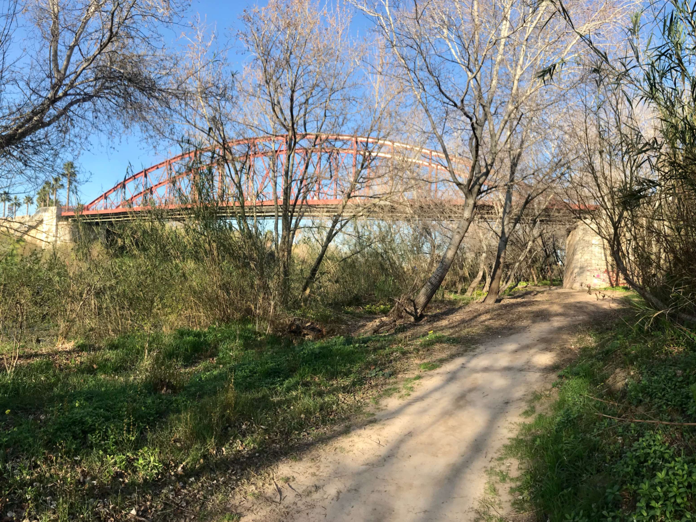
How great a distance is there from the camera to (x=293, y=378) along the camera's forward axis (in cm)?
652

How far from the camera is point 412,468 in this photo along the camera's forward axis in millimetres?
4394

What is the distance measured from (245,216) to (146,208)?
7.80 ft

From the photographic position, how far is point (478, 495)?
3.95 m

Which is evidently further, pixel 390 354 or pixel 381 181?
pixel 381 181

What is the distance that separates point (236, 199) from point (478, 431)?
7153 mm

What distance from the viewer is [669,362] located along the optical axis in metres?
4.55

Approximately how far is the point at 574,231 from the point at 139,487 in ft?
63.3

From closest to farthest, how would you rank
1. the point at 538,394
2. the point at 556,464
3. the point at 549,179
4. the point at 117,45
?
the point at 556,464, the point at 538,394, the point at 117,45, the point at 549,179

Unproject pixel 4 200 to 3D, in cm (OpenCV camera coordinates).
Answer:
(-489, -86, 686)

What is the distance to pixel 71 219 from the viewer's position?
10.8 metres

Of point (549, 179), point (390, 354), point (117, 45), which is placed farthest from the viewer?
point (549, 179)

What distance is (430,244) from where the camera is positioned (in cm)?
1692

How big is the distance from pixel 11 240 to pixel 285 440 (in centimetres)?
575

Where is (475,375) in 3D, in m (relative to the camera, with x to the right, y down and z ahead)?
(1.68, 1.50, 6.50)

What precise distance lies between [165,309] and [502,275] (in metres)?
12.1

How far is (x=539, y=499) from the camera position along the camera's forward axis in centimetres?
364

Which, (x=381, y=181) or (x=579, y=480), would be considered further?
(x=381, y=181)

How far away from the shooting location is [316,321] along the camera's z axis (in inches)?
418

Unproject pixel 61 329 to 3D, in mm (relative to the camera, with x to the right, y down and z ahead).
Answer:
(-5141, 1235, 8682)

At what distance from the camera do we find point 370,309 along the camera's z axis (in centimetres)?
1414

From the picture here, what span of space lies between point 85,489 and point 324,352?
4.13 meters

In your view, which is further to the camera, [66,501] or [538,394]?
[538,394]
